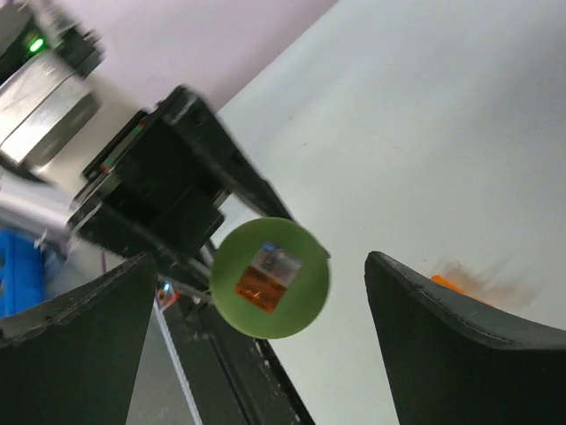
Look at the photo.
1. At which pixel can you see the round green cap, and how far away, in metres?
(270, 277), 0.154 meters
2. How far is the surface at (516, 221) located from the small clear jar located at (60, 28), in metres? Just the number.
Small clear jar not visible
3. How do the surface at (359, 392) and the surface at (12, 253) compare, which is closer to the camera?
surface at (359, 392)
4. Need to know if the surface at (160, 376) is further from the camera than the surface at (353, 37).
No
